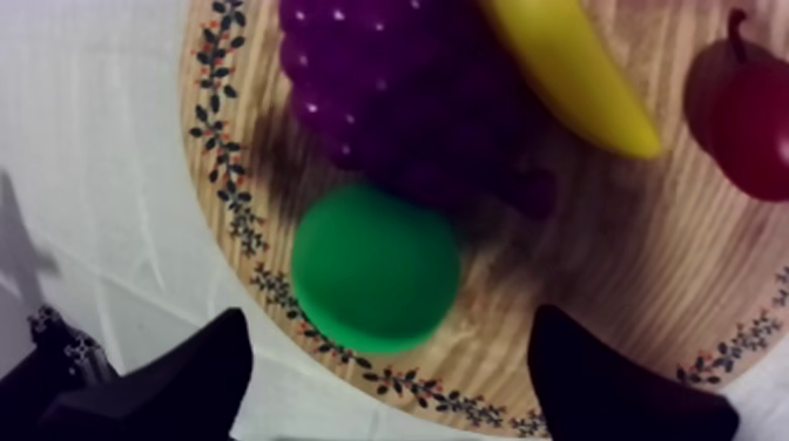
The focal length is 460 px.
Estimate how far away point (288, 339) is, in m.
0.253
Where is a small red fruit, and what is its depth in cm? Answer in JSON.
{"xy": [747, 110], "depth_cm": 10.7}
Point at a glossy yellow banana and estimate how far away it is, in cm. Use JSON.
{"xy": [570, 72], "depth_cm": 12.2}
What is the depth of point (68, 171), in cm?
25.6
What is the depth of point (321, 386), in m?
0.263
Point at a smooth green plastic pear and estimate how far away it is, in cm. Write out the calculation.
Location: (375, 269)
Opposite edges: (293, 241), (451, 305)
Span in pixels = sqrt((451 - 293)^2 + (305 - 241)^2) = 170 px
Actual span ≈ 6.1 cm
Distance = focal length * actual span / span in pixels = 460 * 6.1 / 170 = 16.5 cm
